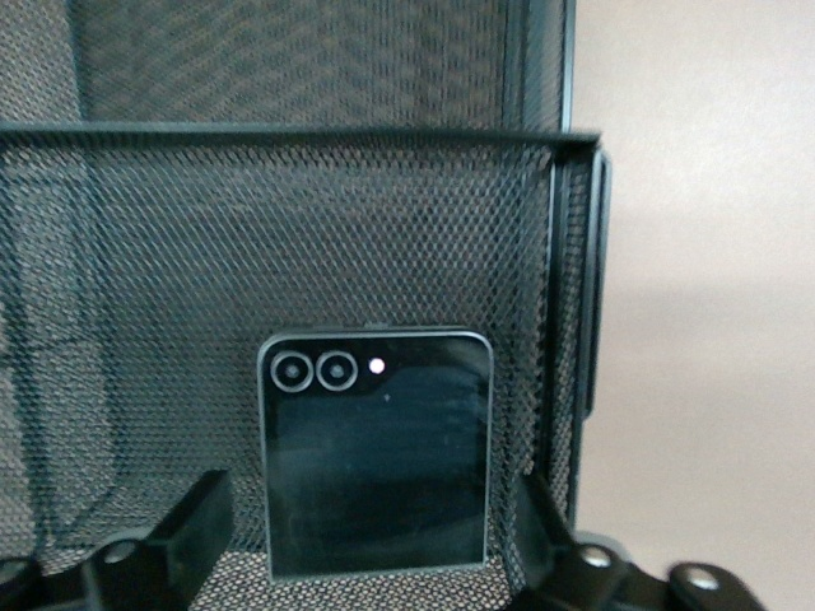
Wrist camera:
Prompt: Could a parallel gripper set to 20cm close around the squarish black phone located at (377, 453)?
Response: Yep.

